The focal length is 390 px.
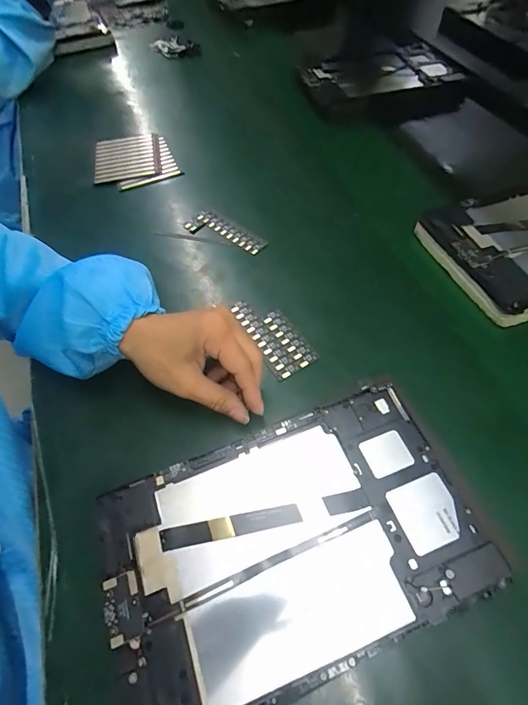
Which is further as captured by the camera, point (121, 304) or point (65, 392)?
point (65, 392)

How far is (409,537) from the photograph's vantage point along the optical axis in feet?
0.82

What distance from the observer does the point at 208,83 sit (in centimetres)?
98.1

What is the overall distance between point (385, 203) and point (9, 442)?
0.71m

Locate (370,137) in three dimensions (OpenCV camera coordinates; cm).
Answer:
(17.2, -34.5, 62.3)

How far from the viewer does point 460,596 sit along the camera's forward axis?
0.23m

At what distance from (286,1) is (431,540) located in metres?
1.14

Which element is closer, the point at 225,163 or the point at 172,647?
the point at 172,647

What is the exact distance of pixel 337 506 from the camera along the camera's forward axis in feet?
0.87

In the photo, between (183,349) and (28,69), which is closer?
(183,349)

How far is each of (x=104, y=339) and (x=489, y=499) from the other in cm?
30.4

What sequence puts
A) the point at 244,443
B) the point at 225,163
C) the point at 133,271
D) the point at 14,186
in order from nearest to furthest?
the point at 244,443 → the point at 133,271 → the point at 14,186 → the point at 225,163

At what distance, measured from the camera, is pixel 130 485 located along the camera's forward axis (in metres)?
0.28

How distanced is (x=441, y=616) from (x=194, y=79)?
1.21m

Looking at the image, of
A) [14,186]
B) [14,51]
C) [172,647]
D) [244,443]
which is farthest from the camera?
[14,186]

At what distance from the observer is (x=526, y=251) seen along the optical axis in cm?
39.1

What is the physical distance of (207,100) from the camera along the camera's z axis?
1025 mm

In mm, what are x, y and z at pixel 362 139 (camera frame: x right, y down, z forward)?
(161, -349, 632)

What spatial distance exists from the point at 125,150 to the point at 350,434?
47.9 centimetres

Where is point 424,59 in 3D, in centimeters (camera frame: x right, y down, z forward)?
(26.5, -48.2, 63.7)

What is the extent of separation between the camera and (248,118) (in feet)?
3.11

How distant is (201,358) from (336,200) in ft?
2.10

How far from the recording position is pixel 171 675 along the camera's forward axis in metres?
0.22
